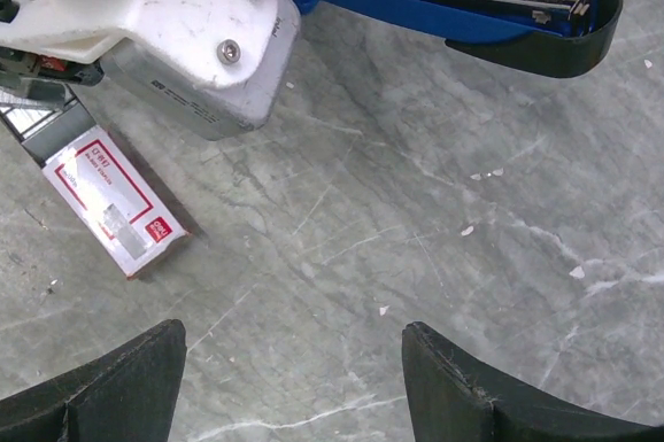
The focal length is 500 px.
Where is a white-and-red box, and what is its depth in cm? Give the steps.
Pixel: (89, 170)
Edge pixels: (68, 145), (158, 256)
Size in pixels = sqrt((158 - 68)**2 + (256 - 145)**2) = 143 px
Actual size ~ 6.8 cm
Depth = focal length * actual size / size in pixels = 500 * 6.8 / 143 = 23.8 cm
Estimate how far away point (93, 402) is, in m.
0.09
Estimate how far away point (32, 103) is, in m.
0.24
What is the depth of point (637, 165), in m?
0.30
